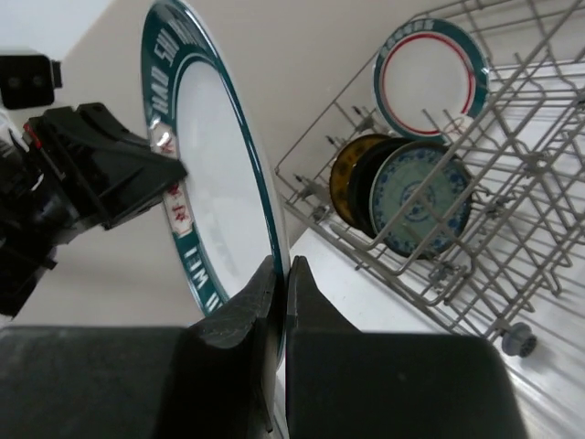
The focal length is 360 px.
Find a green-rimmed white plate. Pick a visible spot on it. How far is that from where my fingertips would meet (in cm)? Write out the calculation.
Where the fingertips would meet: pixel (286, 263), depth ≈ 14.9 cm
Green-rimmed white plate: pixel (430, 77), depth ≈ 58.1 cm
Forward = object depth − fingertip depth = 58.1 − 14.9 = 43.2 cm
Right of the fingertips ≈ 21.7 cm
Down from the fingertips ≈ -24.7 cm
Total distance = √(forward² + right² + down²) = √(43.2² + 21.7² + (-24.7)²) = 54.3 cm
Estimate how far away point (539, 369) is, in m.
0.347
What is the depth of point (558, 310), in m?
0.365
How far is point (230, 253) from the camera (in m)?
0.239
